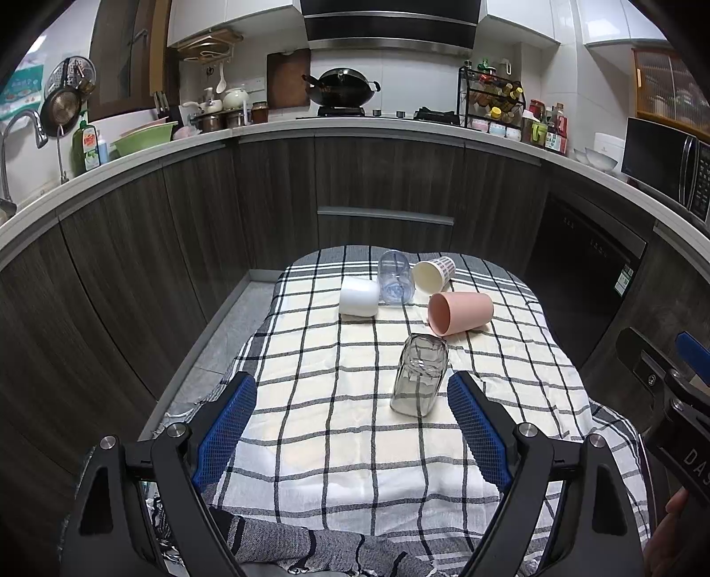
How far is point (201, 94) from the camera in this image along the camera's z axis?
108.4cm

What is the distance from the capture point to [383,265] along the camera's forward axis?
1.752ft

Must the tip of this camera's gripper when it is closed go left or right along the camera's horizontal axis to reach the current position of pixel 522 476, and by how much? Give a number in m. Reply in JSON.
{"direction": "right", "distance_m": 0.045}

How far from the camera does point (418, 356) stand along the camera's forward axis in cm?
29.6

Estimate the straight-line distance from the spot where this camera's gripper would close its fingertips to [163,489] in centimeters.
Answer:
10.0

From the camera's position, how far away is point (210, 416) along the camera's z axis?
7.5 cm

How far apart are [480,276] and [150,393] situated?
101.0 centimetres

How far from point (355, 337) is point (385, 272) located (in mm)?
139

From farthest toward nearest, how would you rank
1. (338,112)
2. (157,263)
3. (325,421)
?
1. (338,112)
2. (157,263)
3. (325,421)

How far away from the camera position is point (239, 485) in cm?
23.4

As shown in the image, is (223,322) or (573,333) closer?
(573,333)

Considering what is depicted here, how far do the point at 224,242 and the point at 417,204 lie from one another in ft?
2.718

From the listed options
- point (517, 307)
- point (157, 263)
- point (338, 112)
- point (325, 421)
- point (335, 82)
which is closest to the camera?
point (325, 421)

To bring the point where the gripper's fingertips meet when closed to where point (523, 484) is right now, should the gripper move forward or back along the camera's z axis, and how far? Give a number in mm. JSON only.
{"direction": "back", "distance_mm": 82}

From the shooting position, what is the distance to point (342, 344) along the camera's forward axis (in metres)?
0.429

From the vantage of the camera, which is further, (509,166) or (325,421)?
(509,166)

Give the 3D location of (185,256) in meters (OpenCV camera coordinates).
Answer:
(-0.582, -0.158, 0.813)

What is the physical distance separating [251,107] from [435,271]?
1.421m

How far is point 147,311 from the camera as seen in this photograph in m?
0.648

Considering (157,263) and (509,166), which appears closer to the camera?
(157,263)

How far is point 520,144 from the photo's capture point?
775 millimetres

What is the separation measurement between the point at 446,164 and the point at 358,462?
1021 millimetres

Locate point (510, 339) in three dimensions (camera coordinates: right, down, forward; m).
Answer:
(0.288, 0.069, 0.437)

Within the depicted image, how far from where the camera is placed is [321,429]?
310 millimetres

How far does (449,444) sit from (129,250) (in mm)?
829

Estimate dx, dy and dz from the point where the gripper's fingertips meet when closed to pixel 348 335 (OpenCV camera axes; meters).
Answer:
(-0.006, 0.020, 0.316)

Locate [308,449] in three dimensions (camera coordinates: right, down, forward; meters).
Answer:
(-0.052, 0.175, 0.287)
